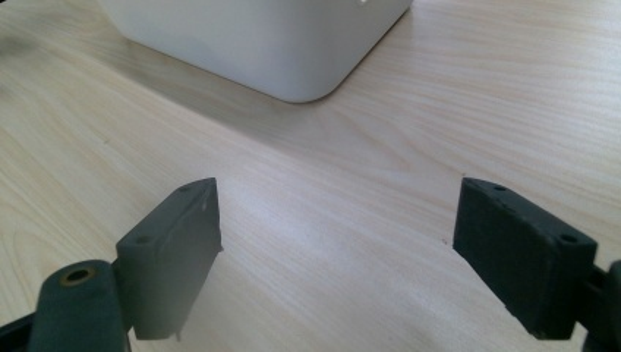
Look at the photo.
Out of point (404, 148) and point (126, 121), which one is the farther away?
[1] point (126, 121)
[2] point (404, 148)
1
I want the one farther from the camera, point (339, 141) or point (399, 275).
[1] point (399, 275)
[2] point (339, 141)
2
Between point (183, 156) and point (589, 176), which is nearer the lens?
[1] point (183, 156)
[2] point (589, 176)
2
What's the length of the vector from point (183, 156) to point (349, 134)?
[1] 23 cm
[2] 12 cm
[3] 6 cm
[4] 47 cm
2
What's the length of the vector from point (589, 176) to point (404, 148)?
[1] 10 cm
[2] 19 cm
1
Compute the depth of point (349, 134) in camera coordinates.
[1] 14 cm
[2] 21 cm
2
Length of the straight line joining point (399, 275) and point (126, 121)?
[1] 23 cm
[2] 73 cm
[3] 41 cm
1
